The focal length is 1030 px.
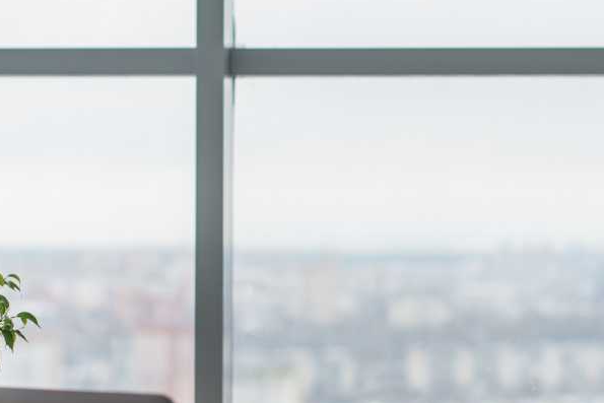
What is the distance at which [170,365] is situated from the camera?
2.25m

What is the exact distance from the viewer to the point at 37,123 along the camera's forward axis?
91.6 inches

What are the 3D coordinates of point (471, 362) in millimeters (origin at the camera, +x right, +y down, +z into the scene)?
(368, 350, 2214)

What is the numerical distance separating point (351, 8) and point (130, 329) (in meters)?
0.85

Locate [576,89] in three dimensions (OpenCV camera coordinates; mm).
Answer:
(594, -242, 2227)

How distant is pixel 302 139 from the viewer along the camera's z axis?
227 cm

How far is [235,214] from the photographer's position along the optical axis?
2271 mm

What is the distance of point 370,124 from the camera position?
226cm

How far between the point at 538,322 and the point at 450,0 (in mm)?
723

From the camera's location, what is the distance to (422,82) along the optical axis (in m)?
2.25

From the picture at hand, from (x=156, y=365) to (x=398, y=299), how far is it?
1.79 feet

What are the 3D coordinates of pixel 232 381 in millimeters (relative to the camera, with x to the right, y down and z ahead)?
(-151, 393, 2259)

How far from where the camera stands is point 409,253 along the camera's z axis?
224 cm

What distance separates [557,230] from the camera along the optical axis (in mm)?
2214

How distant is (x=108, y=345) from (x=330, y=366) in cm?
49

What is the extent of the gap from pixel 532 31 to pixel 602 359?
72cm

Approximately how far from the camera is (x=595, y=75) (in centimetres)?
218

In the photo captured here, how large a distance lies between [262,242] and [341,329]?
257 millimetres
